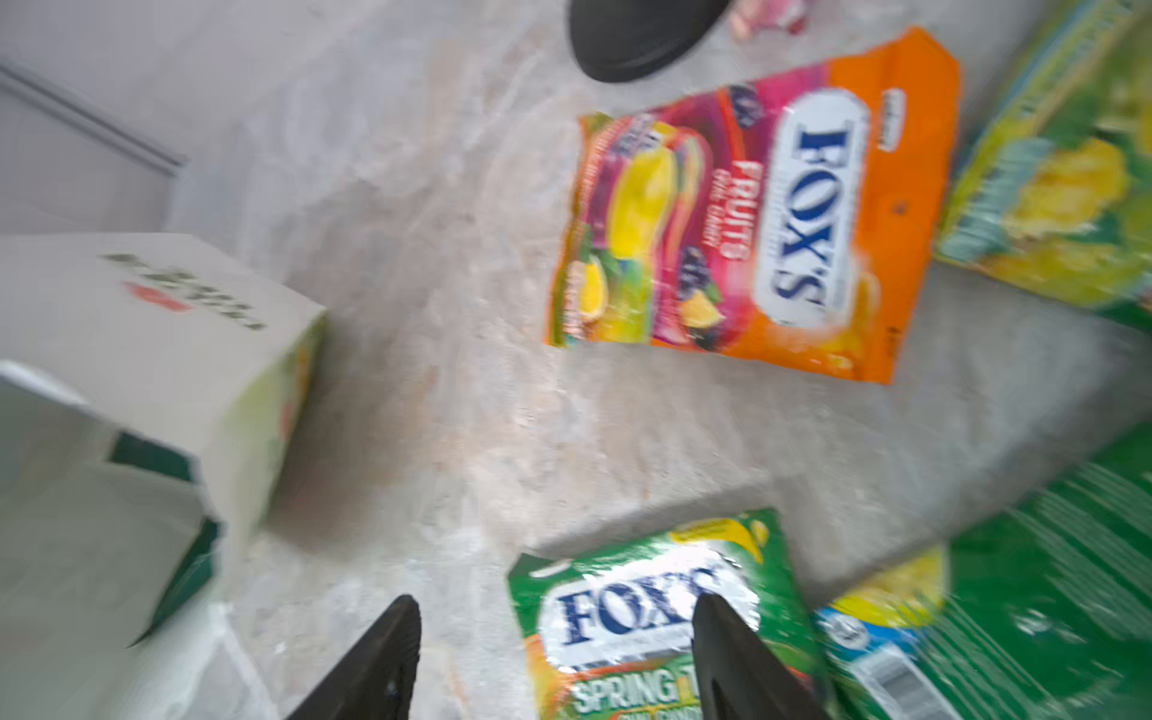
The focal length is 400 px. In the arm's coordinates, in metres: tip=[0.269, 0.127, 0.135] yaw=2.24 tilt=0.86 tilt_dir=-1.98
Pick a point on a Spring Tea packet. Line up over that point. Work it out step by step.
Spring Tea packet: pixel (1014, 193)
Spot straight below the gripper: (660, 563)
Offset right in the picture ≈ 0.135 m
Offset up in the picture ≈ 0.120 m
Picture right, in the arm's axes = (cos(yaw), sin(yaw)) = (cos(2.24), sin(2.24)) = (-0.620, 0.784)
Picture up, in the arm's axes = (-sin(yaw), cos(yaw)) = (-0.784, -0.620)
Move = offset right × picture right + offset up × picture up = 0.135 × (-0.620, 0.784) + 0.120 × (-0.784, -0.620) = (-0.178, 0.031) m
New position = tip + move = (0.269, 0.127) + (-0.178, 0.031) = (0.091, 0.158) m
Length of the move = √((-0.178)² + 0.031²) = 0.181 m
Lined up to begin with (within 0.02 m)? 0.181 ≥ 0.02, so no
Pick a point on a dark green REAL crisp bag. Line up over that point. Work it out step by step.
Dark green REAL crisp bag: pixel (1005, 626)
Spot straight below the gripper: (660, 563)
Offset right in the picture ≈ 0.108 m
Offset up in the picture ≈ -0.010 m
Picture right, in the arm's axes = (cos(yaw), sin(yaw)) = (cos(2.24), sin(2.24)) = (-0.620, 0.784)
Picture up, in the arm's axes = (-sin(yaw), cos(yaw)) = (-0.784, -0.620)
Move = offset right × picture right + offset up × picture up = 0.108 × (-0.620, 0.784) + (-0.010) × (-0.784, -0.620) = (-0.059, 0.091) m
New position = tip + move = (0.269, 0.127) + (-0.059, 0.091) = (0.210, 0.218) m
Length of the move = √((-0.059)² + 0.091²) = 0.108 m
Lined up to begin with (within 0.02 m)? 0.108 ≥ 0.02, so no
